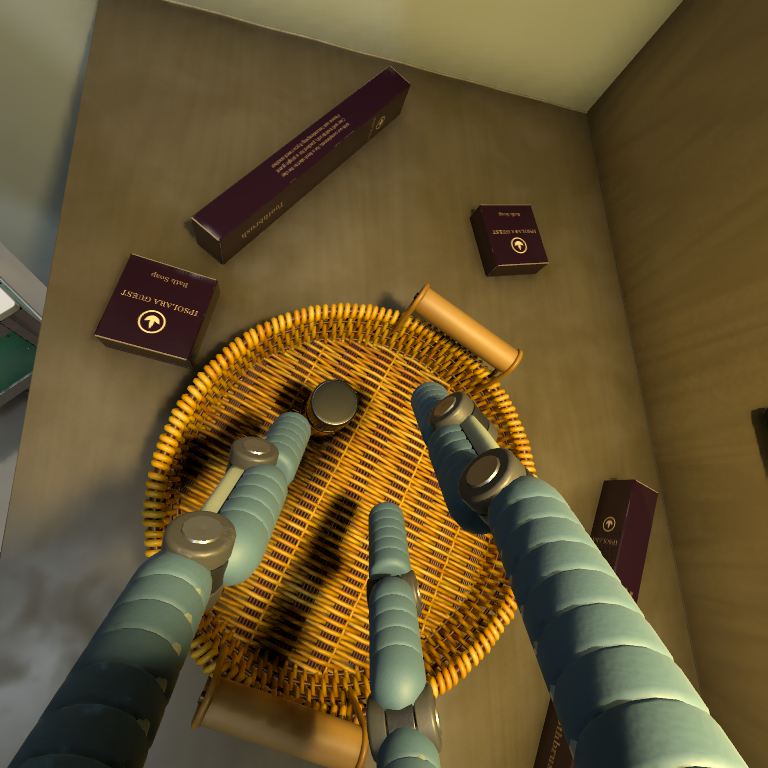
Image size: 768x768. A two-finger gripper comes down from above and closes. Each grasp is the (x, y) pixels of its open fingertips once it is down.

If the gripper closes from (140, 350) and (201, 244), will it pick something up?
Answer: No

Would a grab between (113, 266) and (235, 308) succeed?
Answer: Yes

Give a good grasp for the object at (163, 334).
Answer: [[129, 376], [190, 260]]

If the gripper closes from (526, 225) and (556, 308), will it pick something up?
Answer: No

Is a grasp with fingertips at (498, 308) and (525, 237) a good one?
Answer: No

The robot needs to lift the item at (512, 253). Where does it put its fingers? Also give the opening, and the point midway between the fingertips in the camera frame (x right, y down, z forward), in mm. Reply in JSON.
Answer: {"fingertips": [[500, 203], [529, 286]], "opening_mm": 73, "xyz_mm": [103, -110, 325]}

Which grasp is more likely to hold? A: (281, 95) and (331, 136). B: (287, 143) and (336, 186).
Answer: B

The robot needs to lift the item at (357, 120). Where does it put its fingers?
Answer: [[270, 137], [351, 193]]

